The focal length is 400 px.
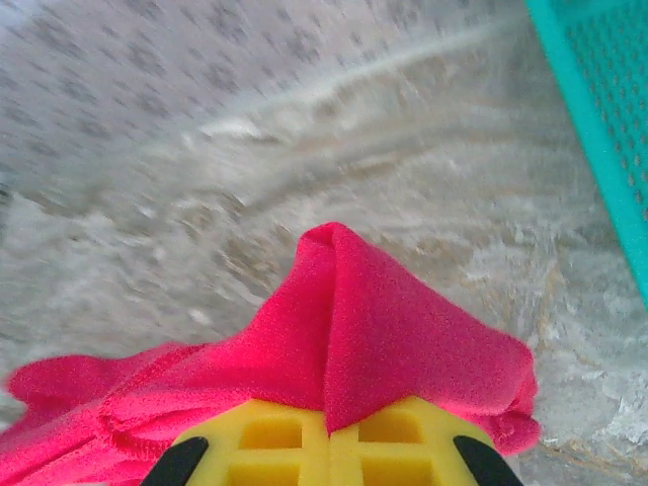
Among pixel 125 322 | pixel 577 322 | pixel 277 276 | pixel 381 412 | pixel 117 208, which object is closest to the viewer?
pixel 381 412

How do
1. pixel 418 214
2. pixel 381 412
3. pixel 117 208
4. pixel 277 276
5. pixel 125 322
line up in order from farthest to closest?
1. pixel 117 208
2. pixel 125 322
3. pixel 277 276
4. pixel 418 214
5. pixel 381 412

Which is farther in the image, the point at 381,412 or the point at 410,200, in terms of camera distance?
the point at 410,200

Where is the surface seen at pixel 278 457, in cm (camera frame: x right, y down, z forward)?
(-0.7, 3.2, 5.9)

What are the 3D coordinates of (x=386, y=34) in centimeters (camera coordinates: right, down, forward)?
(6.8, -23.2, 43.7)

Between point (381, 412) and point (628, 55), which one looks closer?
point (381, 412)

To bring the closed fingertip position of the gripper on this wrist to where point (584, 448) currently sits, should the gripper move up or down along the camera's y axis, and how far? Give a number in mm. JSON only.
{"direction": "down", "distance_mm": 114}

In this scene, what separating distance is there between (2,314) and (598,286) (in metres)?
0.78

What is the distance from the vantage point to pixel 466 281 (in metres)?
0.35

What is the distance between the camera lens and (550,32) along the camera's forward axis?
263 mm

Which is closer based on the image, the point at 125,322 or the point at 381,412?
the point at 381,412

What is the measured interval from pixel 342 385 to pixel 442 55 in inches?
16.55

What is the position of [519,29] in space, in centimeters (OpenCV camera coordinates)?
(19.1, -21.0, 38.4)

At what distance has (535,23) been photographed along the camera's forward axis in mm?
270

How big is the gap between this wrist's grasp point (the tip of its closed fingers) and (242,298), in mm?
358

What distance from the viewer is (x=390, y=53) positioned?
0.44m

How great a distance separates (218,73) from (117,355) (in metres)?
0.37

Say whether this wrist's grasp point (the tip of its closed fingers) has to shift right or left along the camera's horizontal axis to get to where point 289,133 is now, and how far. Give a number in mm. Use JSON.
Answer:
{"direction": "left", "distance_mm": 44}

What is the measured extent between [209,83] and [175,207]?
0.535 ft

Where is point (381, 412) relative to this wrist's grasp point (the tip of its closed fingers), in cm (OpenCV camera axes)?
(0.9, -0.4, -2.1)

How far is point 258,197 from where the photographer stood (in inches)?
18.23

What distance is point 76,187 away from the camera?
615 mm

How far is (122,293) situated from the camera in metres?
0.52

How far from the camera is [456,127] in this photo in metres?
0.39

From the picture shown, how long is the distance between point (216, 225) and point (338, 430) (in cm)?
43.9

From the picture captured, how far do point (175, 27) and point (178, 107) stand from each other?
13.9cm

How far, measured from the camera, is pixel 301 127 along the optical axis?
18.26 inches
